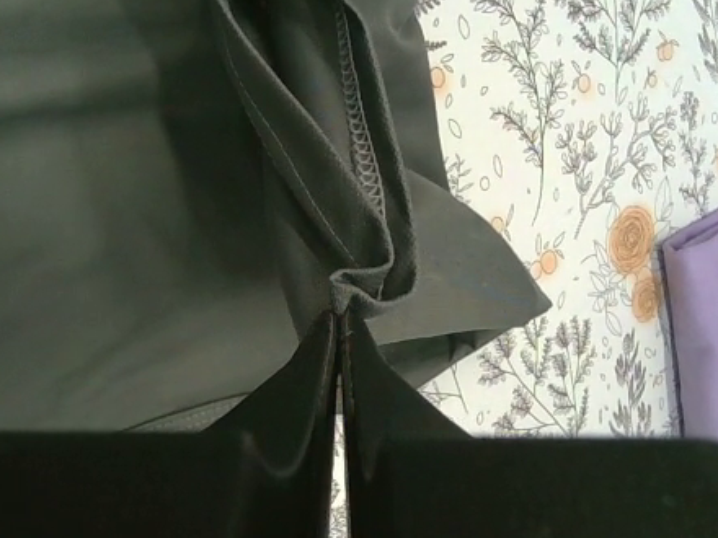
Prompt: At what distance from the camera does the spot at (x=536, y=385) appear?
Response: 34.7 cm

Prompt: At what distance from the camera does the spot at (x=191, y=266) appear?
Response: 24.1 cm

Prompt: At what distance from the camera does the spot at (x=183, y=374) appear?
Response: 24.9 cm

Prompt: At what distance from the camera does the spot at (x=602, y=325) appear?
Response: 36.7 cm

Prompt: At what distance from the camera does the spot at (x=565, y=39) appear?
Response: 31.6 cm

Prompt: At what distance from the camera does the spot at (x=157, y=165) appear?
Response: 22.7 cm

